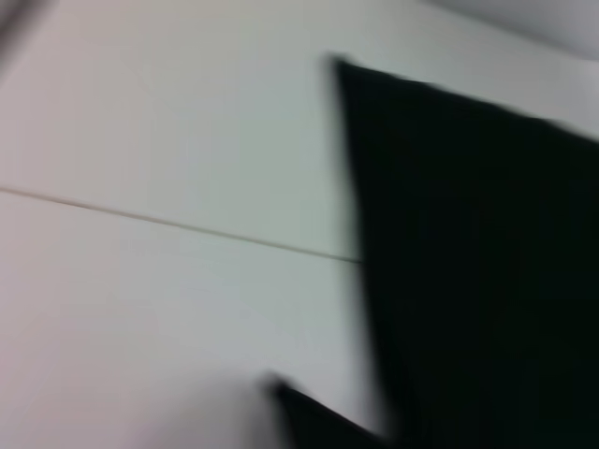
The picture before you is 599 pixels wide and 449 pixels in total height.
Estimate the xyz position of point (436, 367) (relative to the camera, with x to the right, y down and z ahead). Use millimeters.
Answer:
(85, 83, 339)

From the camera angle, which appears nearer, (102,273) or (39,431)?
(39,431)

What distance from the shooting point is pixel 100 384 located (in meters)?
0.26

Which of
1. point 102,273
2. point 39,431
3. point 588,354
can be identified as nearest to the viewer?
point 39,431

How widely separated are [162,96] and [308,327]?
0.22 metres

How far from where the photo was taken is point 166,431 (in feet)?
0.85

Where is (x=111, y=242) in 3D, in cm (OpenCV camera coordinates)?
(-10.3, 0.9, 32.6)

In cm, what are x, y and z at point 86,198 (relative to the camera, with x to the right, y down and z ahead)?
(-12.3, -1.7, 34.1)

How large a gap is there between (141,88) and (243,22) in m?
0.19

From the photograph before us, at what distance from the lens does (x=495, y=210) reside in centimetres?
48.8

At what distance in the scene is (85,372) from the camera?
0.27 metres

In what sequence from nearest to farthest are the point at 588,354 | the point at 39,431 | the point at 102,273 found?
the point at 39,431, the point at 102,273, the point at 588,354

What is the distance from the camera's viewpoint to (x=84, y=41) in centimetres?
45.3

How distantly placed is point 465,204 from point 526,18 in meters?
0.50

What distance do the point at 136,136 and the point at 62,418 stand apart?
0.21 m

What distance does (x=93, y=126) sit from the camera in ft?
1.28

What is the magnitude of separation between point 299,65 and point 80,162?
0.27 metres

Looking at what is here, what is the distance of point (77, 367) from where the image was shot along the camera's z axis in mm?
265

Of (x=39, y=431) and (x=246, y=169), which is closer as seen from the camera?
(x=39, y=431)

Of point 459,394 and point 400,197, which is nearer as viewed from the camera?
point 459,394

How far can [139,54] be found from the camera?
47.0 centimetres

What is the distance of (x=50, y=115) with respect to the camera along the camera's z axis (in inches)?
15.01
